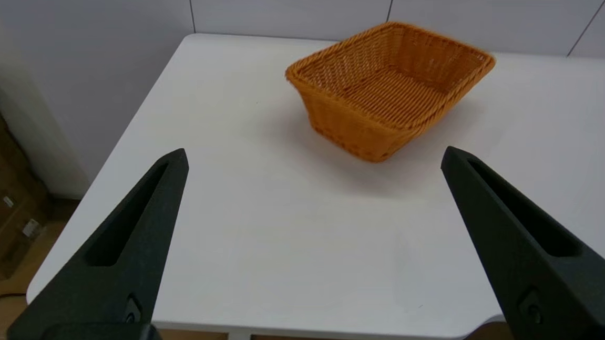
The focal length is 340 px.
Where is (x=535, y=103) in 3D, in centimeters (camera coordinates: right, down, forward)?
(41.0, -11.7, 60.0)

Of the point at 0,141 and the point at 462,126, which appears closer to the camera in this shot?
the point at 462,126

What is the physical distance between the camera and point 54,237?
117.3 cm

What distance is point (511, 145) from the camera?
50.8 cm

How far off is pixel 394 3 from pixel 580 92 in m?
0.38

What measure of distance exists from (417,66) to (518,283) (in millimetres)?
580

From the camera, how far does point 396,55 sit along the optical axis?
2.033 feet

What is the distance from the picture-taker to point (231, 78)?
1.911 feet

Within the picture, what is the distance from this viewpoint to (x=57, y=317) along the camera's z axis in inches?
2.37

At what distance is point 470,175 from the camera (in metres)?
0.10

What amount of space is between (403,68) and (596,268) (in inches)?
23.60

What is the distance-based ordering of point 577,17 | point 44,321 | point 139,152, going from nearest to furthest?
point 44,321 → point 139,152 → point 577,17

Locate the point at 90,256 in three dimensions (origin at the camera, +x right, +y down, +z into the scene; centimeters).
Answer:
(-4.7, 1.9, 7.4)

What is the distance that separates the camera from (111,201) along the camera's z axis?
379 millimetres

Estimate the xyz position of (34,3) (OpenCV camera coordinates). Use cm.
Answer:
(-55.0, -34.1, 68.1)

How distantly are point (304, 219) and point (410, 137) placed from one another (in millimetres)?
156

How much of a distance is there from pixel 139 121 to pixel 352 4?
457 mm

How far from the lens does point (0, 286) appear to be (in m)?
1.04

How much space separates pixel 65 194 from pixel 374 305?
4.058 ft

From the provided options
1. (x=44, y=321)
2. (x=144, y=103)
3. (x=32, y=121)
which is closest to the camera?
(x=44, y=321)

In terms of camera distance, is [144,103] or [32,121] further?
[32,121]

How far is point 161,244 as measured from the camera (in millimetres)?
92

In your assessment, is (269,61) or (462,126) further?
(269,61)
